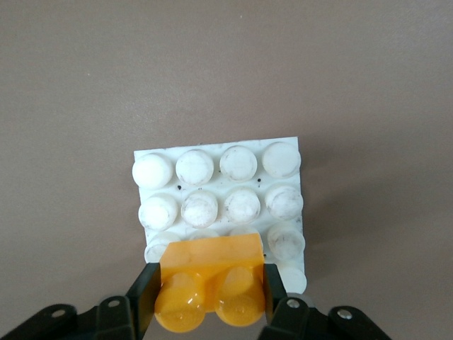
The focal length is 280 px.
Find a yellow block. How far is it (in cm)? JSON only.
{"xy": [213, 274], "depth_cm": 15.2}
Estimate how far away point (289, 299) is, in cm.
11.5
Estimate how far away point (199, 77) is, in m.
0.209
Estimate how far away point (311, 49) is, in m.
0.206
